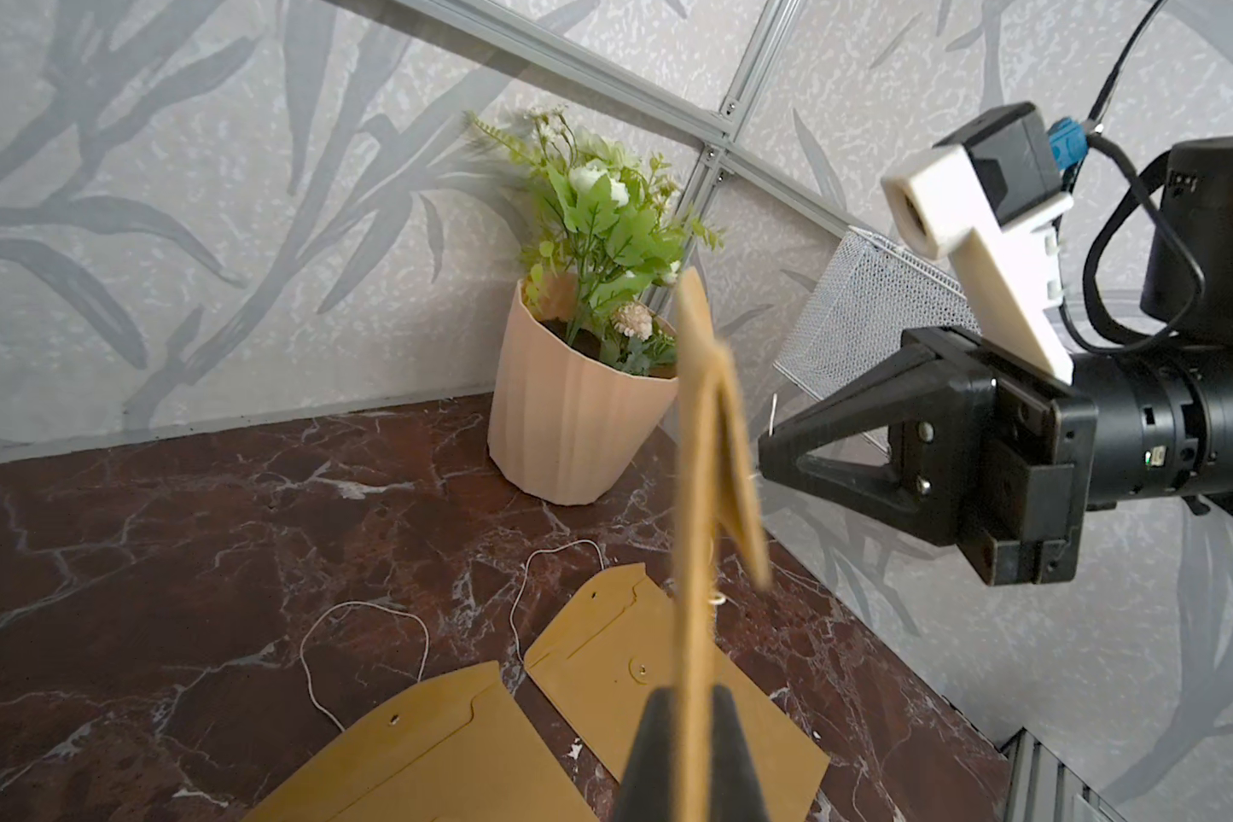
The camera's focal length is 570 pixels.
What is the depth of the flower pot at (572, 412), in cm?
57.4
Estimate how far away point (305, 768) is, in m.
0.326
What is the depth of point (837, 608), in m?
0.716
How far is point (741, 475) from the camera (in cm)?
7.5
